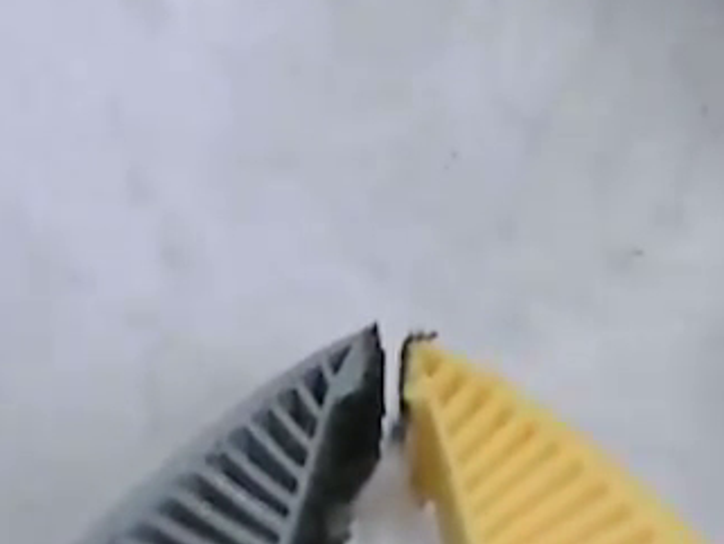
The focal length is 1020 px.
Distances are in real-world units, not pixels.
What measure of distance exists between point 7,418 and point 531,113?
108mm

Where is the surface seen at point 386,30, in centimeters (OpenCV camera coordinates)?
(0.5, -4.7, 19.6)

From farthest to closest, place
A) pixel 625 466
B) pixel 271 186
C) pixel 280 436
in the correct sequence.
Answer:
pixel 271 186
pixel 625 466
pixel 280 436

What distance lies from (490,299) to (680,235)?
3.3 centimetres

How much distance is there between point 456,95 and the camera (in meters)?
0.19

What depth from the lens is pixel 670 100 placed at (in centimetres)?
17.5

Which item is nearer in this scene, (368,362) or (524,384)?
(368,362)

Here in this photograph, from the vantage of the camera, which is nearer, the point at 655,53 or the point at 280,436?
the point at 280,436

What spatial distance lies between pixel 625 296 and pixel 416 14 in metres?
0.07

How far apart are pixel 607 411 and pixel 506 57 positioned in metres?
0.07

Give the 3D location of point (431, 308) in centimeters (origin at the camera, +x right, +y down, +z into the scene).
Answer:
(1.2, 0.6, 17.4)

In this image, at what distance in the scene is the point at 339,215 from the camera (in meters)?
0.18

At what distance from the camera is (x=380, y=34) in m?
0.20

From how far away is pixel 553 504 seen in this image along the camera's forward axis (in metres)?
0.10

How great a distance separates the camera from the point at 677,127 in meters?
0.17

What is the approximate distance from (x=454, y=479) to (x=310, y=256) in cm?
8.2

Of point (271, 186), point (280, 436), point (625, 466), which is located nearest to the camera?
point (280, 436)

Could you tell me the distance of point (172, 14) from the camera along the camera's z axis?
21.1 centimetres

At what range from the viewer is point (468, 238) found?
0.18 m

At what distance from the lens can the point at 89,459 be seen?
0.600 ft

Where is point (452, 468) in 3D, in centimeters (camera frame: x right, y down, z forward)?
(1.0, 2.1, 11.0)

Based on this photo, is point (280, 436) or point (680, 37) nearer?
point (280, 436)

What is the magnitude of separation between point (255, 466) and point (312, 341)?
69mm
